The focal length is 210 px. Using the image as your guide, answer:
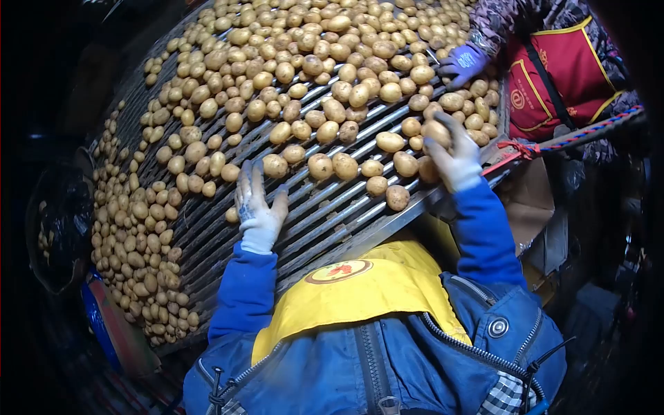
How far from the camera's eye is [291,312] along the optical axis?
177mm

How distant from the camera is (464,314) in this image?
0.16m

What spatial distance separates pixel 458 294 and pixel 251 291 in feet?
0.98

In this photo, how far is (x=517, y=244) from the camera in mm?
457

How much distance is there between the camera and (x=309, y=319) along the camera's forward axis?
16.0cm

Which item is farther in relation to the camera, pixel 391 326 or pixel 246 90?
pixel 246 90

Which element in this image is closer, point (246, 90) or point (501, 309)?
point (501, 309)

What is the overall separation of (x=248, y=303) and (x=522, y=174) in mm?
878

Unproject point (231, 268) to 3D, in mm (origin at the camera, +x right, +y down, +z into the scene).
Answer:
(-179, 105, 328)

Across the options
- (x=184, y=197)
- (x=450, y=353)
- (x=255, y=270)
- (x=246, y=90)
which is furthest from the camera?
(x=184, y=197)

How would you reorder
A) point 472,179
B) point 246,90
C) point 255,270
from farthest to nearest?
1. point 246,90
2. point 255,270
3. point 472,179

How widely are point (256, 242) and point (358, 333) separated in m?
0.26

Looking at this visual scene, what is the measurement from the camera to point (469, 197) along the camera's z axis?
0.908ft

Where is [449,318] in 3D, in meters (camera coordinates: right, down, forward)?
(0.110, 0.106, 0.161)

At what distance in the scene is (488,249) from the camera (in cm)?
25.8

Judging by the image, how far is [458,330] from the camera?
14.5cm

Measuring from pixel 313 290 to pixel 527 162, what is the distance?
0.76 m

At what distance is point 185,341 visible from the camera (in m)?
0.47

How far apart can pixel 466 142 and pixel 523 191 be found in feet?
1.94

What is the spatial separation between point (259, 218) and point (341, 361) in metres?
0.28

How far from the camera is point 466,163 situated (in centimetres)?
27.3

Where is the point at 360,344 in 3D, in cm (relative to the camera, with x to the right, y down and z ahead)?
(2.0, 10.8, 14.3)

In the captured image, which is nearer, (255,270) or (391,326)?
(391,326)
